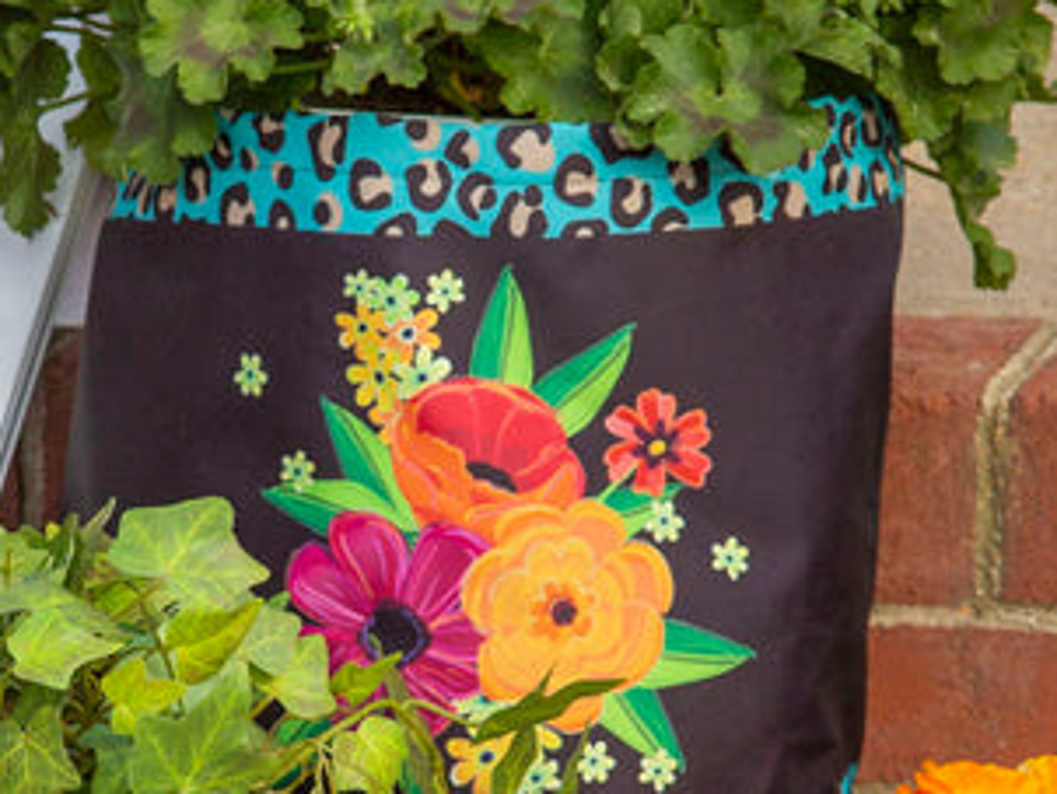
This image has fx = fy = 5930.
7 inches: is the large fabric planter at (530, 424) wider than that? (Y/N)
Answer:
Y
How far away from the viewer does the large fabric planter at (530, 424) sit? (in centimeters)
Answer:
208.4 centimeters
